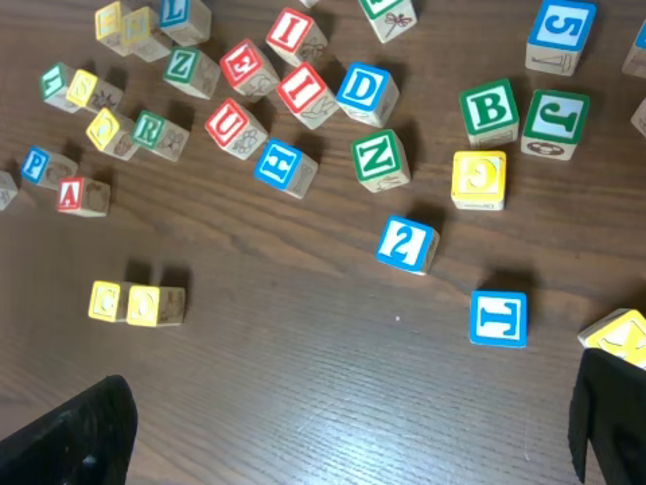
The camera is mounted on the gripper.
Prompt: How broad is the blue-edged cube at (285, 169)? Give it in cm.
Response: 4.1 cm

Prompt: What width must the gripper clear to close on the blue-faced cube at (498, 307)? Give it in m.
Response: 0.030 m

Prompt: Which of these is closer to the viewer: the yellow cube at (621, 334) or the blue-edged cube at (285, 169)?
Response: the yellow cube

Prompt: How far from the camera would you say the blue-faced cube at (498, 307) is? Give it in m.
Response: 0.246 m

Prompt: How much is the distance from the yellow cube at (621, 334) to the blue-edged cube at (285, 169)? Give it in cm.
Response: 22.4 cm

